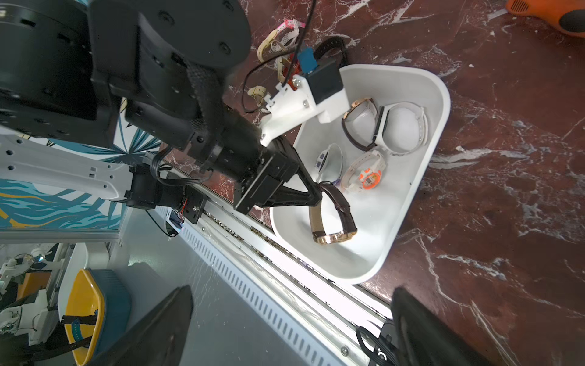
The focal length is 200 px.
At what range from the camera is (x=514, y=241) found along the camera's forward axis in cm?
21.1

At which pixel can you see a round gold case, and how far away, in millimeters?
(337, 238), 230 millimeters

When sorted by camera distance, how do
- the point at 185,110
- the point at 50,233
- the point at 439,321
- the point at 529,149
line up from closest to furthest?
the point at 439,321 → the point at 185,110 → the point at 529,149 → the point at 50,233

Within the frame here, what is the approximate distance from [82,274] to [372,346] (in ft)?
2.64

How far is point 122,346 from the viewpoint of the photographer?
6.3 centimetres

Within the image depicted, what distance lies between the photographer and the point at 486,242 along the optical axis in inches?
8.72

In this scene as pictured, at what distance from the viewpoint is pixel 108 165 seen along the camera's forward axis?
0.37m

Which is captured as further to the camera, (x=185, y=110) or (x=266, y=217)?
(x=266, y=217)

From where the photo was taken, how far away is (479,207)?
23.0 centimetres

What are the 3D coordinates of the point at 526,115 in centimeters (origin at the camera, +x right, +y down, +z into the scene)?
(25.9, -6.5, 22.2)

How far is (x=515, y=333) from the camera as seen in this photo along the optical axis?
0.20 meters

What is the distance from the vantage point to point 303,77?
0.586ft

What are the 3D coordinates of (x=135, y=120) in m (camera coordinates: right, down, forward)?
(-0.114, -0.042, 0.154)

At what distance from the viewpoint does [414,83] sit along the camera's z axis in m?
0.24

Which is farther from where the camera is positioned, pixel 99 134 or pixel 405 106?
pixel 405 106

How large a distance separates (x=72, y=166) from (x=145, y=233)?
34.9 cm

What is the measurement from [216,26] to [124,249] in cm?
80.2

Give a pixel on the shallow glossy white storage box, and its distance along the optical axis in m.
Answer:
(397, 222), 0.213 m

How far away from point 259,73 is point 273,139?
13.38 inches
